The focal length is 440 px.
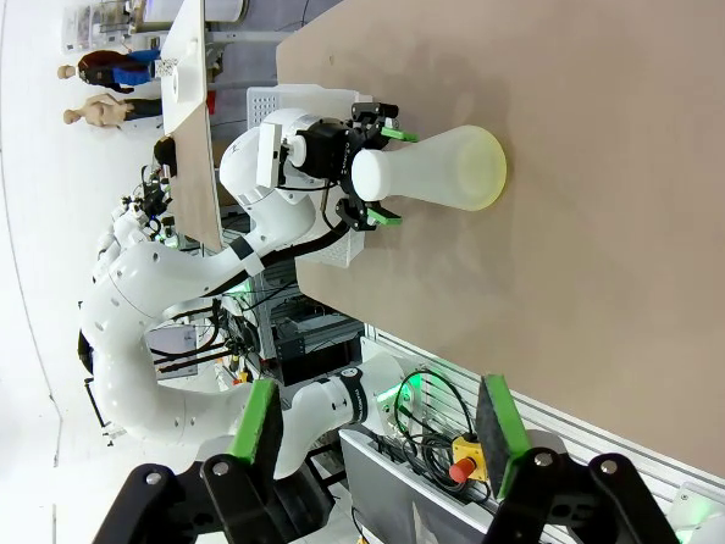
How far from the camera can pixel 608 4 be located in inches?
12.97

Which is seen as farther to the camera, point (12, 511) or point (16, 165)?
point (16, 165)

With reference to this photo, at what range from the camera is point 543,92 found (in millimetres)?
424

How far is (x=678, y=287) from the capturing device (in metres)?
0.34

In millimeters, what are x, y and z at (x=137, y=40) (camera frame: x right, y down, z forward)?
(-2291, -2362, 3672)

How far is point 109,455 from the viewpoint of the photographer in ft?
12.02

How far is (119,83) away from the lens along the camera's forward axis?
11.414ft

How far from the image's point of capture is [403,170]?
420 millimetres

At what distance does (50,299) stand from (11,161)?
152.1cm

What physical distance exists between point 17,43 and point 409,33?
4.73 metres

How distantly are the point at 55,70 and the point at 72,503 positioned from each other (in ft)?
13.65

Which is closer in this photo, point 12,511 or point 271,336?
point 271,336

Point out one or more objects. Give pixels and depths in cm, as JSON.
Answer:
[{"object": "flask", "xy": [433, 173], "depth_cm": 43.0}]

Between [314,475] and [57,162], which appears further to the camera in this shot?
[57,162]

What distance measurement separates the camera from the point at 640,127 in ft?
1.12

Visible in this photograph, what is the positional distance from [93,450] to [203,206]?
3455 millimetres

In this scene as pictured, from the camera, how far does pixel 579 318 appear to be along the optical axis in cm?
44.4

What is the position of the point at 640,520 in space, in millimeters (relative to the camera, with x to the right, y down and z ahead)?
(59, 53, 70)
